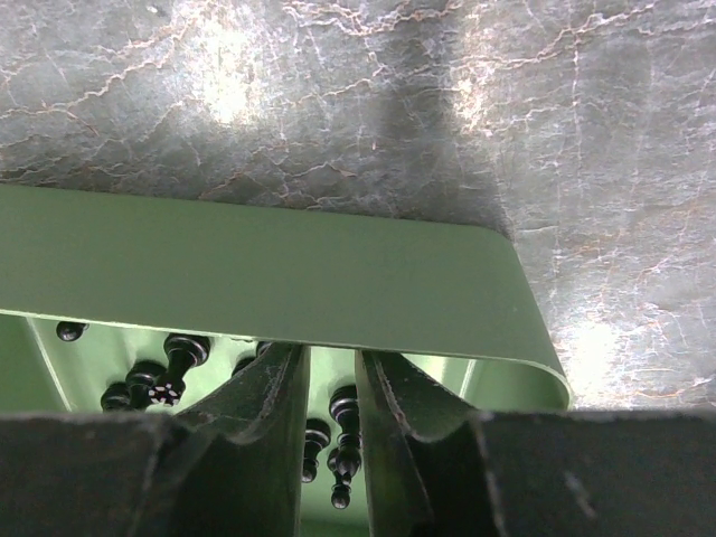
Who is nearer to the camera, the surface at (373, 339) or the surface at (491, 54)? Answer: the surface at (373, 339)
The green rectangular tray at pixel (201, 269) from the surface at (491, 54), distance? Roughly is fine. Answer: 4 inches
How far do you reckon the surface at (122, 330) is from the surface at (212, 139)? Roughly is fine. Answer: 4 inches
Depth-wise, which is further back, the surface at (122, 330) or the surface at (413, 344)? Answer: the surface at (122, 330)
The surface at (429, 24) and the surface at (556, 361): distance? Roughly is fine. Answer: 3 inches
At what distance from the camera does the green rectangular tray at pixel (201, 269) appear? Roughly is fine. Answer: 5 inches
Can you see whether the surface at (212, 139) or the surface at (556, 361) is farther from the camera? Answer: the surface at (212, 139)
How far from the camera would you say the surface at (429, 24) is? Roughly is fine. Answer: 5 inches
